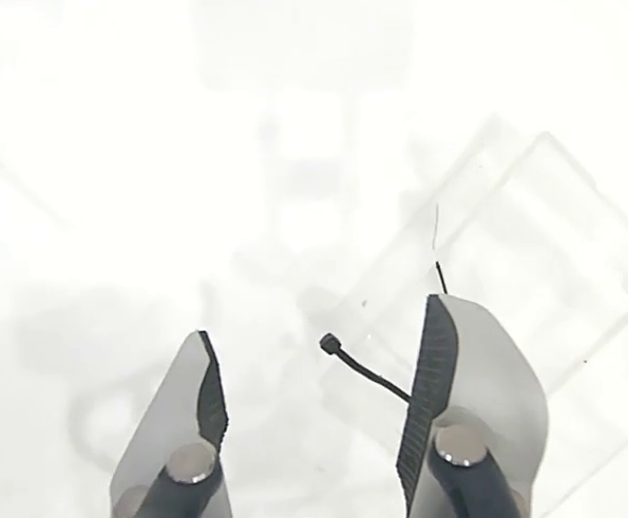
Is the spot at <529, 80> more in the foreground than the spot at <252, 473>?

yes

Give the depth of the spot at <322, 446> relative to the camera. Reply in plain English.

The estimated depth of the spot at <322, 446> from the camera is 20.8 centimetres.

What's the distance from my viewpoint to the spot at <57, 346>? Reply in plain English.

The estimated depth of the spot at <57, 346> from the camera is 19.7 centimetres.

Along the viewing direction, how far away is the spot at <32, 289>? Reply in plain English.

The spot at <32, 289> has a depth from the camera of 19.2 centimetres.

how far is it the spot at <32, 289> to the spot at <57, 346>
Reply in plain English.

A string stretched from the spot at <32, 289> to the spot at <57, 346> would measure 2.4 centimetres.

